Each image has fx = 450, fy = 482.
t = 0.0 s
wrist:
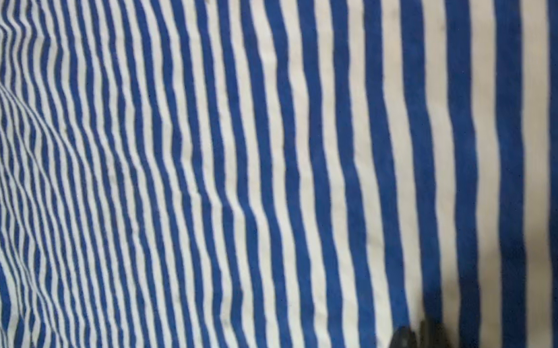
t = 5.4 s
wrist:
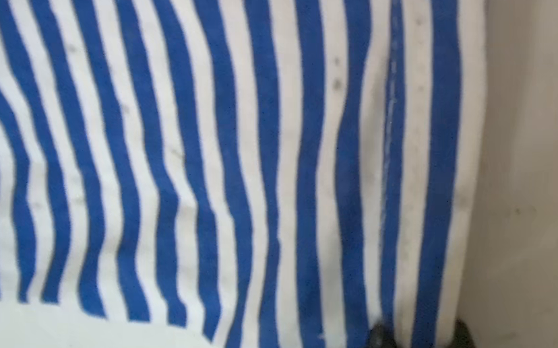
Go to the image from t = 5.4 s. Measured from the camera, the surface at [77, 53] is 0.10 meters away.
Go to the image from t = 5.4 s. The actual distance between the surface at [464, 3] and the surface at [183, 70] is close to 0.05 meters.
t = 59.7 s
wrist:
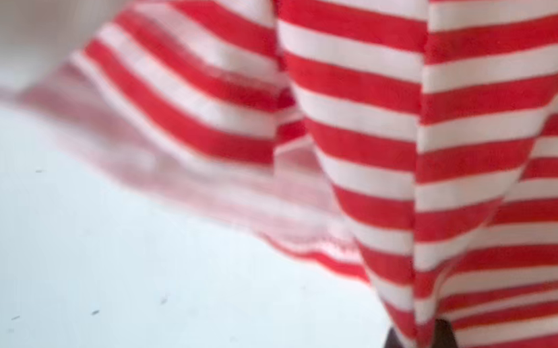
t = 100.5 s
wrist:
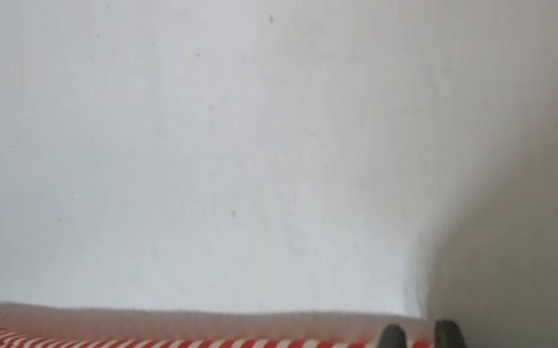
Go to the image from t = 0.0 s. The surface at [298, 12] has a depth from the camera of 0.10 meters.
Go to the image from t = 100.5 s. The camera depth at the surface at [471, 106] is 0.08 meters.
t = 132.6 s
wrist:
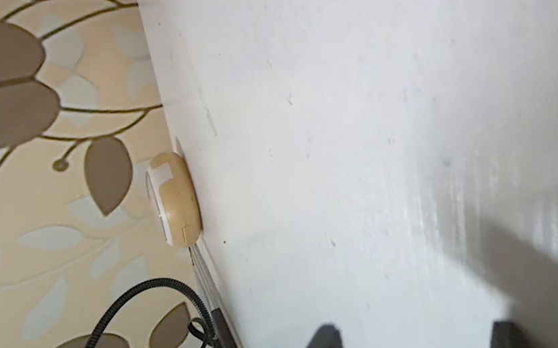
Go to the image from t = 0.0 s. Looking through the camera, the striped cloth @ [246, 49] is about 0.12 meters away.
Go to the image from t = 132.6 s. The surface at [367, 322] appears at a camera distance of 0.17 meters.
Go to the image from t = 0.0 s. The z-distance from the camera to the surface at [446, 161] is 0.08 meters.
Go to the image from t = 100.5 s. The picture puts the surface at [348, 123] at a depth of 0.10 meters.
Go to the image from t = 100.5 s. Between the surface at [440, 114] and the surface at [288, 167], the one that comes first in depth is the surface at [440, 114].
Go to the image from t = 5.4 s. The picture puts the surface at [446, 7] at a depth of 0.06 meters.
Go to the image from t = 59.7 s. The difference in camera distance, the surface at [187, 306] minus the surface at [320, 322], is 0.03 meters.
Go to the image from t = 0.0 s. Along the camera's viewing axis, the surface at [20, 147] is 0.24 meters out.
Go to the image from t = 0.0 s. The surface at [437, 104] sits 0.08 meters from the camera.
